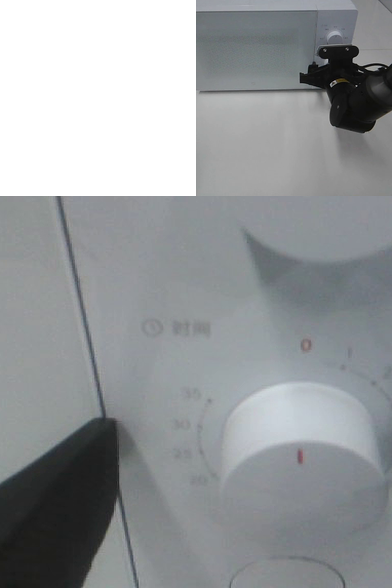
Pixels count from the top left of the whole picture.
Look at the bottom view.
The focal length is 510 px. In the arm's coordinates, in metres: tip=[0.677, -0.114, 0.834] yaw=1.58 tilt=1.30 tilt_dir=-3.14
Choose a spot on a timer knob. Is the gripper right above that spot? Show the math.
Timer knob: pixel (301, 459)
Where the gripper would land: (270, 457)
Gap right in the image ~ 0.005 m
Gap up in the image ~ -0.012 m
Image right, in the arm's axes = (cos(yaw), sin(yaw)) = (cos(1.58), sin(1.58)) = (-0.009, 1.000)
Image up, in the arm's axes = (-sin(yaw), cos(yaw)) = (-1.000, -0.009)
Move = gap right * image right + gap up * image up = 0.005 * (-0.009, 1.000) + (-0.012) * (-1.000, -0.009) = (0.012, 0.005) m
Goal = tip + move = (0.677, -0.114) + (0.012, 0.005) = (0.689, -0.109) m
Distance to move = sqrt(0.012**2 + 0.005**2) = 0.013 m
Lined up (within 0.02 m)? 0.013 < 0.02, so yes
